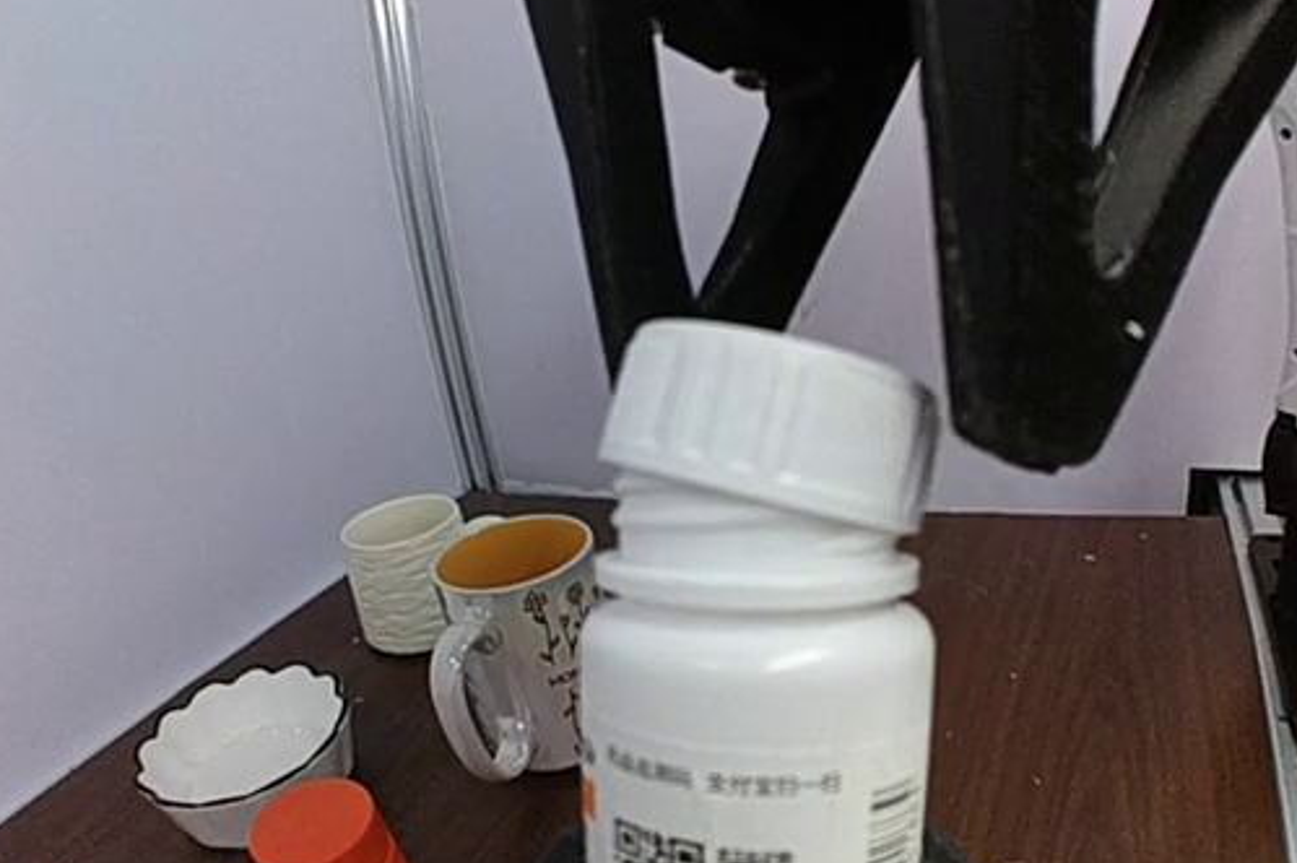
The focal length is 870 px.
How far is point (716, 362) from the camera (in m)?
0.07
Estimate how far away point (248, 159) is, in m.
0.65
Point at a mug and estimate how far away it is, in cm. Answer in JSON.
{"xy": [528, 591], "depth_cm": 40.0}
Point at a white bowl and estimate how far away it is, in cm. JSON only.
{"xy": [258, 734], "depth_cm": 46.7}
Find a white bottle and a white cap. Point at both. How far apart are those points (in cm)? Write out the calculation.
White bottle: pixel (760, 656), depth ≈ 6.4 cm
White cap: pixel (736, 409), depth ≈ 6.6 cm
Offset in the image plane ≈ 1.9 cm
Depth offset = 6.6 - 6.4 = 0.2 cm
Distance = √(offset in the image plane² + depth offset²) = √(1.9² + 0.2²) = 1.9 cm
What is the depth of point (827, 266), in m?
0.71
